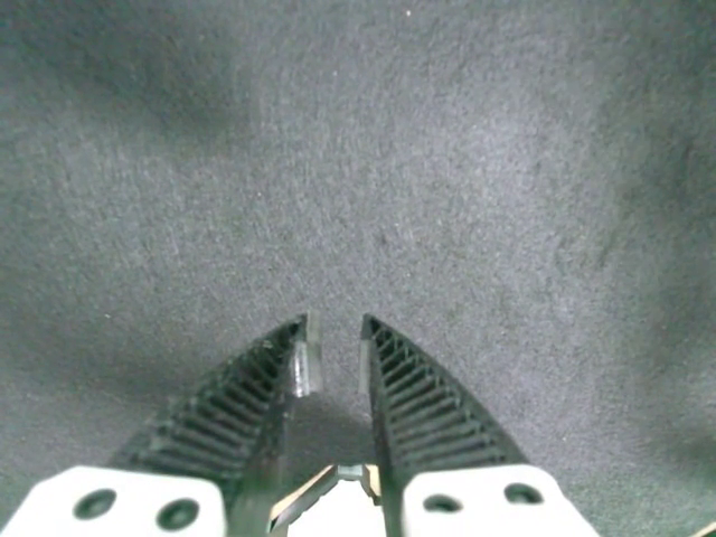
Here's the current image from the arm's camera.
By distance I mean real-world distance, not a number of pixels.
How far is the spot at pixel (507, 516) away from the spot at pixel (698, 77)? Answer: 145 millimetres
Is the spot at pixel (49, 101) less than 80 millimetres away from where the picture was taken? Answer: no
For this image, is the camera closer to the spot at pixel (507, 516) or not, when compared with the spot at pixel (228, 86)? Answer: yes
